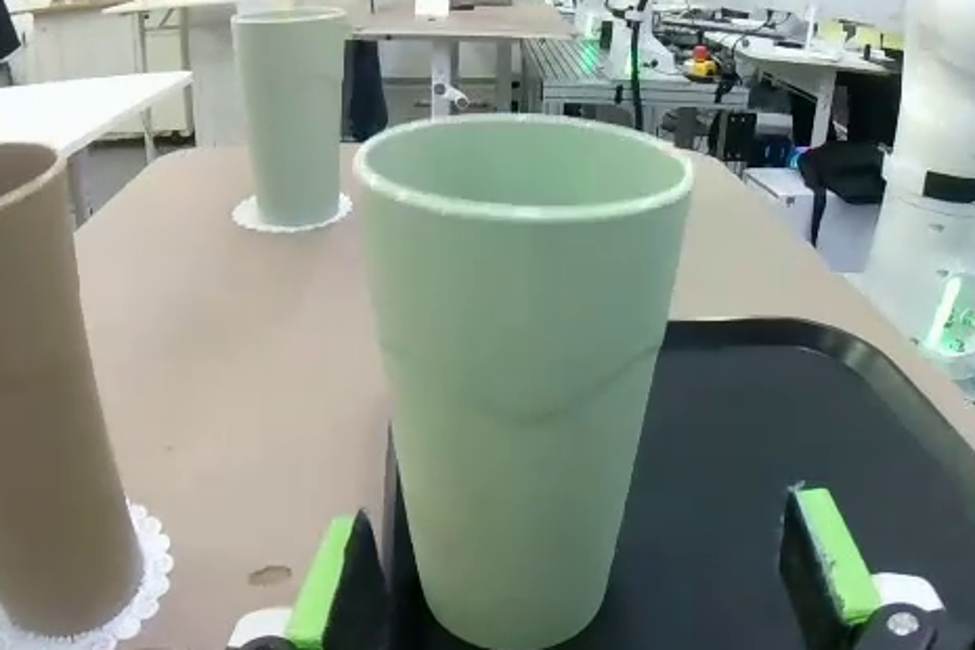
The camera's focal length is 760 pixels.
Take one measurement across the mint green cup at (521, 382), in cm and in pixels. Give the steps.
Physical span ≈ 7.1 cm
Edge pixels: (381, 356), (645, 405)
Apparent span = √((645 − 381)² + (405 − 356)²) = 269 px
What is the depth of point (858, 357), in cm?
41.1
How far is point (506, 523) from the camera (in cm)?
19.8
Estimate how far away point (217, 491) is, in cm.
28.3
